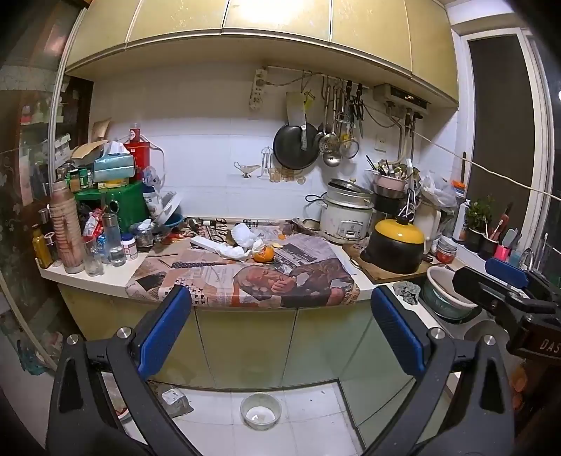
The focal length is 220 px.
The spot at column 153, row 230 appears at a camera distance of 77 centimeters.
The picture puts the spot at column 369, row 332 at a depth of 74 centimeters.
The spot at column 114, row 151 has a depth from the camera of 66 centimeters.
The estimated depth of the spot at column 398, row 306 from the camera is 9 centimeters.
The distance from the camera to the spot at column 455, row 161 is 84 centimeters.
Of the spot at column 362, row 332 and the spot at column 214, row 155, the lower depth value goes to the spot at column 362, row 332.
